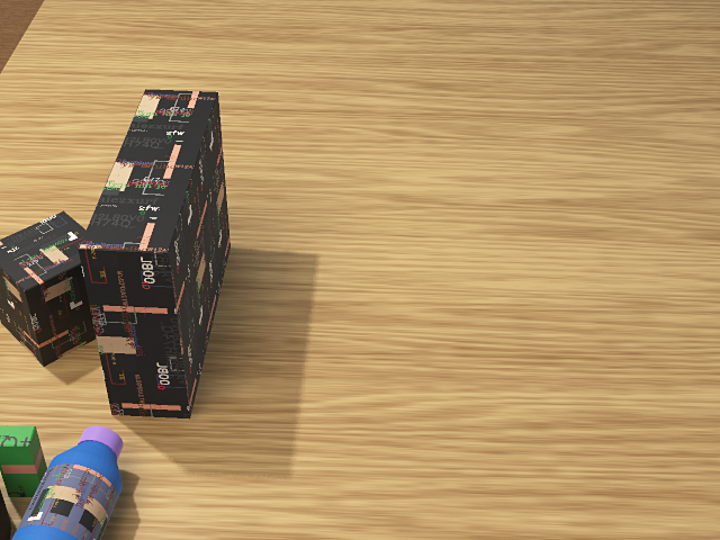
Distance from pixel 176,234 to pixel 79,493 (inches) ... 7.2
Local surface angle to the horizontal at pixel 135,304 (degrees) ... 90
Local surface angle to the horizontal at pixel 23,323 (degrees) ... 90
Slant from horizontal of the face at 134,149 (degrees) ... 0
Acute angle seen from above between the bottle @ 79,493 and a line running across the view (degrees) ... 81
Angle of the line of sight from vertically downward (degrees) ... 50
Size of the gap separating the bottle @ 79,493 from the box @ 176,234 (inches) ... 1.8
